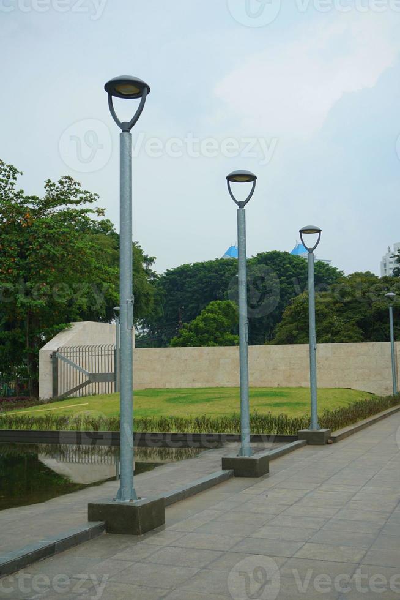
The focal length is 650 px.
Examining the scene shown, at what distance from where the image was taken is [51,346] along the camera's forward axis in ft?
95.2

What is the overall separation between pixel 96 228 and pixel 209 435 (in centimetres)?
3302

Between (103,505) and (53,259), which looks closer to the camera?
(103,505)

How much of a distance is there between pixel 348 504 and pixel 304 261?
2157 inches

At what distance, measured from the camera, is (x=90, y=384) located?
96.6ft

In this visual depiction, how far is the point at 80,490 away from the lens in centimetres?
970

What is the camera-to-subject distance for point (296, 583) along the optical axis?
5.04 m

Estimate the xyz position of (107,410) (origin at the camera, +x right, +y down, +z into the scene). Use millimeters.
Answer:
(-3016, 3617, 21438)

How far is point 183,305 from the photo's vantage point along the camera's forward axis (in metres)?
68.3

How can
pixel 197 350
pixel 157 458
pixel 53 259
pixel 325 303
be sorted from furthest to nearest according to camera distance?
1. pixel 325 303
2. pixel 197 350
3. pixel 53 259
4. pixel 157 458

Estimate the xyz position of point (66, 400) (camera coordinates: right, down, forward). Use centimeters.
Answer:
(-535, 403, 2620)

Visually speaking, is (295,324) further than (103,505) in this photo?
Yes

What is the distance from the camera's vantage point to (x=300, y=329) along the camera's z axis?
1766 inches

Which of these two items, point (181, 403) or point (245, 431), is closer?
point (245, 431)

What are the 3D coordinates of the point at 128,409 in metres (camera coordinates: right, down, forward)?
(-0.75, 1.15, 6.90)

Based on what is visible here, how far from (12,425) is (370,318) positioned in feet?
93.5

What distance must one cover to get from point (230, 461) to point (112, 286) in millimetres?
20819

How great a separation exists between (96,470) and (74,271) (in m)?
18.0

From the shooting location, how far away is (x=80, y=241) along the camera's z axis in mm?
28406

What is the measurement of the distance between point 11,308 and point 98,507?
22744 mm

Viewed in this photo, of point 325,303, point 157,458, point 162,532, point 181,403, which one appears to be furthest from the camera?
point 325,303

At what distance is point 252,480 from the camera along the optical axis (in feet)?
32.3

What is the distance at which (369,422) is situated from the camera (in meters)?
18.6
